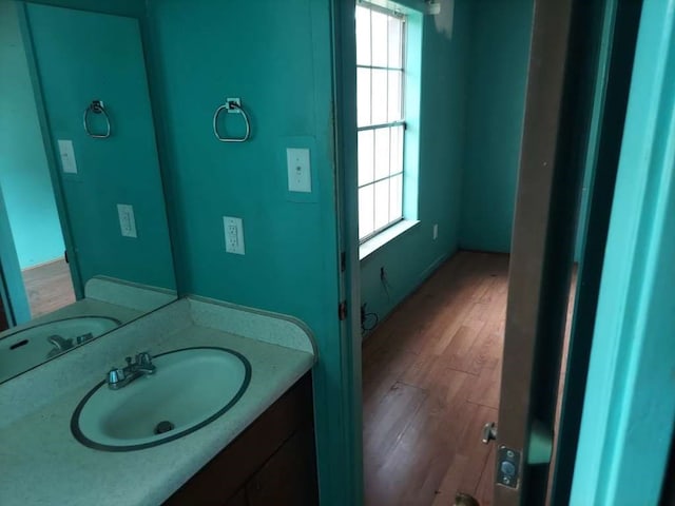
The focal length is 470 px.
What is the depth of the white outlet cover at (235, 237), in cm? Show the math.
Edge pixels: (232, 216), (235, 254)
Physical size ~ 11.6 cm
Size in pixels = sqrt((235 - 232)**2 + (254 - 216)**2) = 38 px
Depth = focal length * physical size / size in pixels = 470 * 11.6 / 38 = 143.5 cm
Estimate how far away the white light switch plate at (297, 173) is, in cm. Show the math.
Edge pixels: (297, 147), (300, 192)
Physical size ~ 12.3 cm
Size in pixels = sqrt((300 - 297)**2 + (192 - 147)**2) = 45 px
Depth = focal length * physical size / size in pixels = 470 * 12.3 / 45 = 128.5 cm
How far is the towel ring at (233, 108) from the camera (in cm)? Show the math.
Edge pixels: (231, 97), (231, 142)
Physical size ~ 12.7 cm
Size in pixels = 142 - 97 = 45 px
Depth = focal length * physical size / size in pixels = 470 * 12.7 / 45 = 132.6 cm
